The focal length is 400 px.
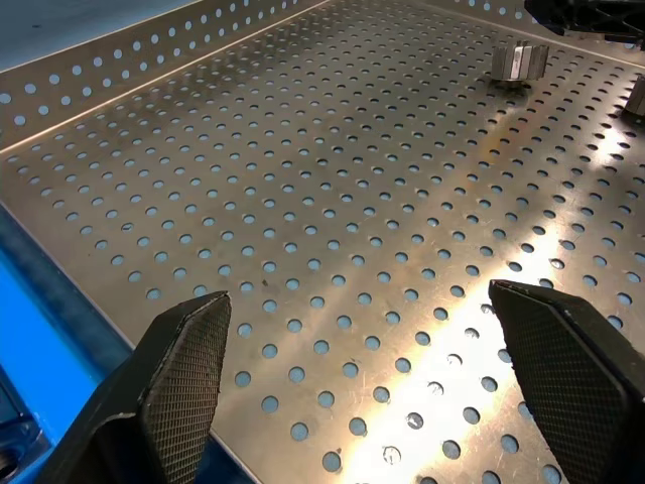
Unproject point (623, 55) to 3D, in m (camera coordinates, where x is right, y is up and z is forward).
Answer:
(0.295, 0.187, 0.379)

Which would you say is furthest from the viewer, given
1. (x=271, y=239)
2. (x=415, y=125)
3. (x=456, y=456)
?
(x=415, y=125)

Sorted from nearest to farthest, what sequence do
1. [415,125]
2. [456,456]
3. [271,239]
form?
[456,456] → [271,239] → [415,125]

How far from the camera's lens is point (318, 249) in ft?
0.80

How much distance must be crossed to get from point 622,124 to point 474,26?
20.2 centimetres

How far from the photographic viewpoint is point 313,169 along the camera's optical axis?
28.8 cm

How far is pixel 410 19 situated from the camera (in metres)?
0.45

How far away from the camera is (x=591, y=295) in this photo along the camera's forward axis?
22.3 centimetres

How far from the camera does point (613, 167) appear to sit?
0.951 ft

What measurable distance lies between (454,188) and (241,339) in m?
0.18

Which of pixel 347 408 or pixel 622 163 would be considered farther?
pixel 622 163

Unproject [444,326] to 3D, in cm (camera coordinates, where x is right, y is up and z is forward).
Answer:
(6.7, -4.3, 21.4)

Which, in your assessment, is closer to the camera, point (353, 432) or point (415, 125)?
point (353, 432)

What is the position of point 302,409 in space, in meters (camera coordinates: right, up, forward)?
(-0.009, -0.078, 0.189)

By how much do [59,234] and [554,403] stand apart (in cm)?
27.8

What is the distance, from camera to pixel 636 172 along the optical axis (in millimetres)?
285

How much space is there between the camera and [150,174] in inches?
11.08

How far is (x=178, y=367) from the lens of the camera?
70 mm

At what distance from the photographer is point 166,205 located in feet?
0.87

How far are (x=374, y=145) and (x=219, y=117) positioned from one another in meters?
0.13

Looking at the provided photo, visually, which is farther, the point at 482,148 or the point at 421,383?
the point at 482,148

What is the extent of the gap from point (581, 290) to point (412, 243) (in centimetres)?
9.9

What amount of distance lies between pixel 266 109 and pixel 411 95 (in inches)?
5.10
